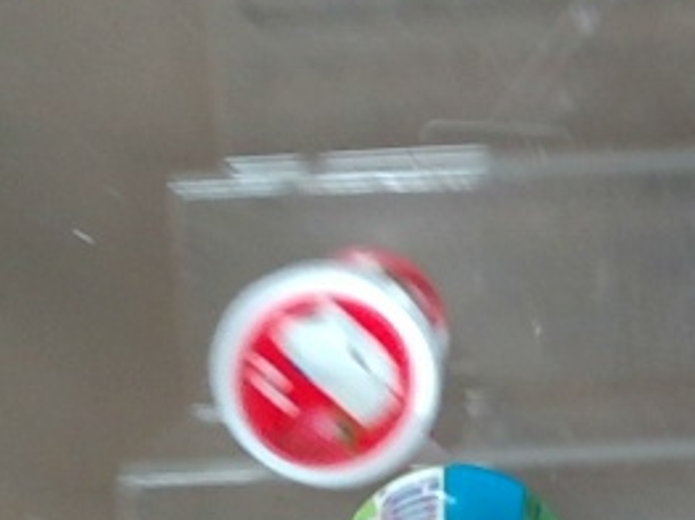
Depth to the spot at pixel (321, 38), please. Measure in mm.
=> Roughly 421 millimetres.
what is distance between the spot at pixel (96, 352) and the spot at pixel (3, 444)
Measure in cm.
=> Roughly 5.8 centimetres.
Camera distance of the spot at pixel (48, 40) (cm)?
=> Roughly 43.9 centimetres.
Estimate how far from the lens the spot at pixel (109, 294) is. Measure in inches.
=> Roughly 17.5 inches.
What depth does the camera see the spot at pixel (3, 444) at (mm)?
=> Roughly 457 millimetres.
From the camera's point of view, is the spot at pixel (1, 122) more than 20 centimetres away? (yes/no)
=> Yes.
